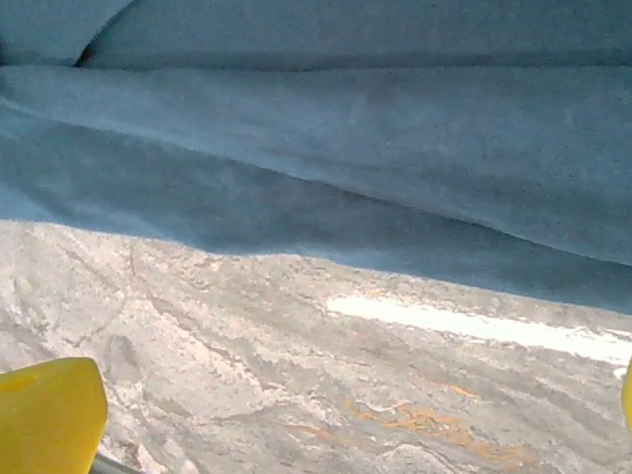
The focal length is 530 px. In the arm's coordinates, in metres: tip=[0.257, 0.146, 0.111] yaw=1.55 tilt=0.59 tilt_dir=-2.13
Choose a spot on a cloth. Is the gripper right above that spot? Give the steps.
Cloth: at (485, 71)
Where the gripper would land: (509, 245)
Offset right in the picture: about -0.008 m
Offset up in the picture: about 0.058 m
Picture right, in the arm's axes = (cos(yaw), sin(yaw)) = (cos(1.55), sin(1.55)) = (0.021, 1.000)
Picture up, in the arm's axes = (-sin(yaw), cos(yaw)) = (-1.000, 0.021)
Move = offset right * picture right + offset up * picture up = -0.008 * (0.021, 1.000) + 0.058 * (-1.000, 0.021) = (-0.058, -0.007) m
Target = tip + move = (0.257, 0.146) + (-0.058, -0.007) = (0.199, 0.139) m
Length of the move = sqrt((-0.058)^2 + (-0.007)^2) = 0.058 m
Lined up (within 0.02 m)? 0.058 >= 0.02, so no
